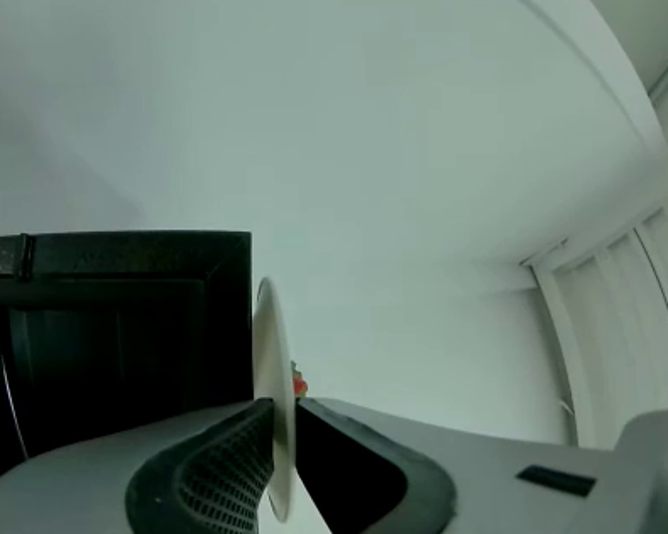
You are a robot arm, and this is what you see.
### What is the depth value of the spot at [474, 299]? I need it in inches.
49.5

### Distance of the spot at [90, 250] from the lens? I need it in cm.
8.1

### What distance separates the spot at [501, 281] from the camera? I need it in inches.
53.3

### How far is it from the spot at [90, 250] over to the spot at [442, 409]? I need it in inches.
48.5

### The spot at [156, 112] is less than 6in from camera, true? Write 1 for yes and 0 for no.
0

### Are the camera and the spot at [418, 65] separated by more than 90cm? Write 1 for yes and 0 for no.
0

